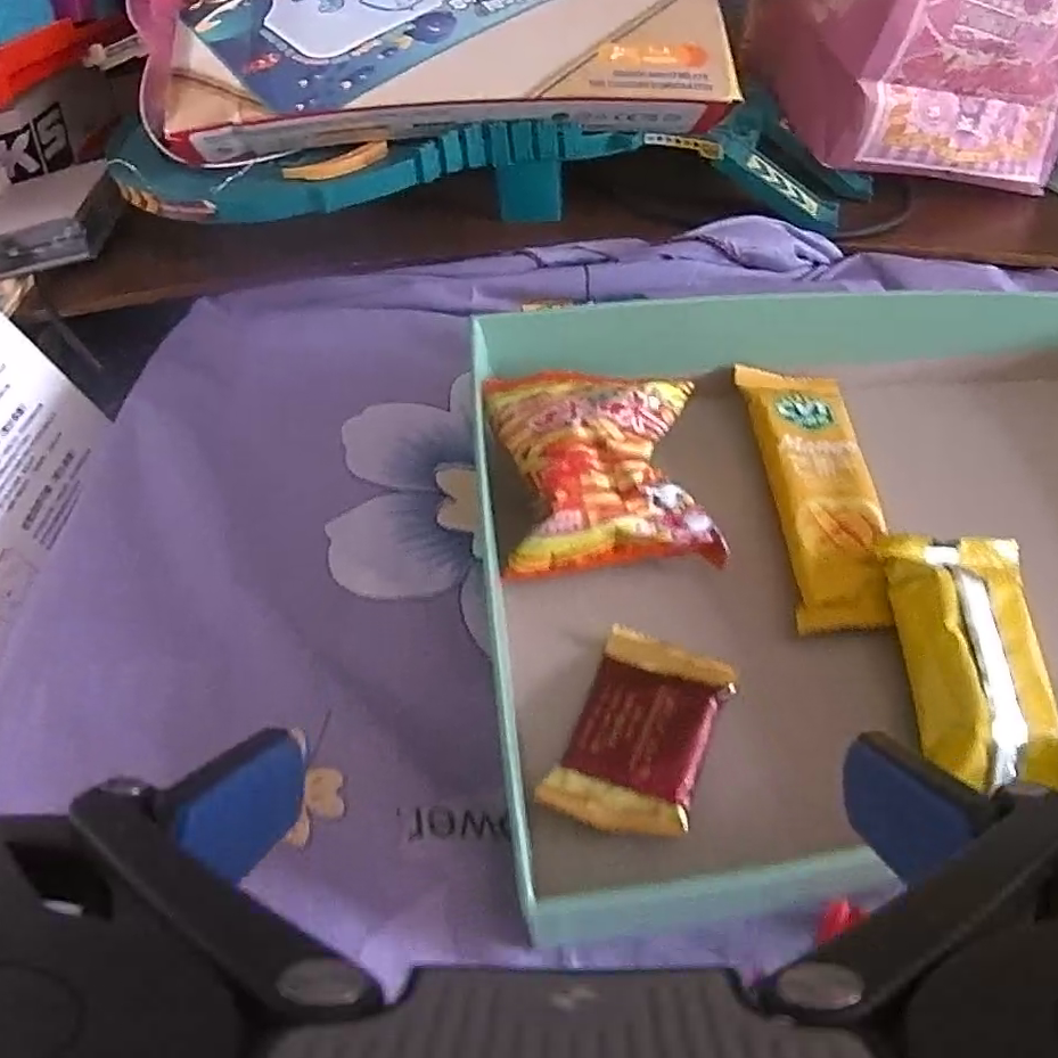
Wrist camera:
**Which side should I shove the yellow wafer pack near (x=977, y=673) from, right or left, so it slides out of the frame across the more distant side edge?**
Right.

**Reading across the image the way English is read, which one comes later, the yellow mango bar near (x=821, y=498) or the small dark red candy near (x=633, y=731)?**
The yellow mango bar.

